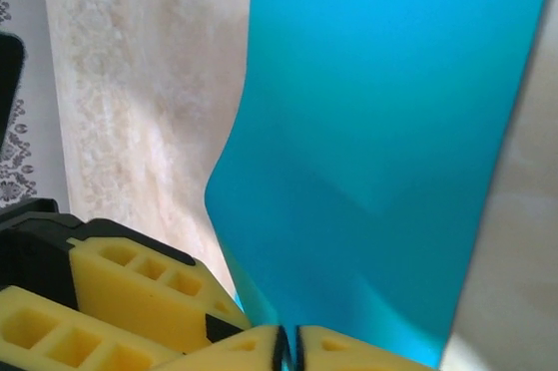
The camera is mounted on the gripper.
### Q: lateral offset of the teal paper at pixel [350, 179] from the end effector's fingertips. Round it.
Right: 2 centimeters.

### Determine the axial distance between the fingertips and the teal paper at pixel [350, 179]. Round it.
3 centimeters.

